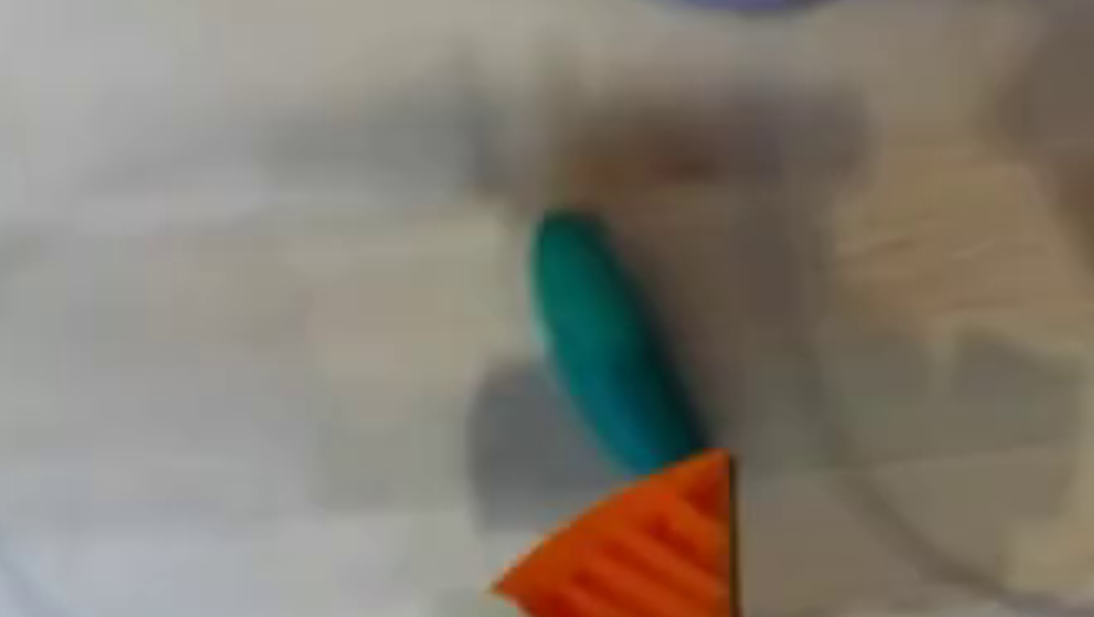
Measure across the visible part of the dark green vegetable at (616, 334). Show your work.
Real size ≈ 3.1 cm
Edges: (552, 365), (654, 317)
Apparent size = √((654 − 552)² + (365 − 317)²) = 113 px
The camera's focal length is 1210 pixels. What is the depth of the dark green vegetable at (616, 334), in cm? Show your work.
Depth = focal length × real size / apparent size = 1210 × 3.1 / 113 = 33.2 cm
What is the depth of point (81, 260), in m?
0.34
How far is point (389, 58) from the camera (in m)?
0.34
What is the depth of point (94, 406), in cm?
34.4
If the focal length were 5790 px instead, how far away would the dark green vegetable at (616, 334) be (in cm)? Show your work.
Depth = focal length × real size / apparent size = 5790 × 3.1 / 113 = 158.8 cm
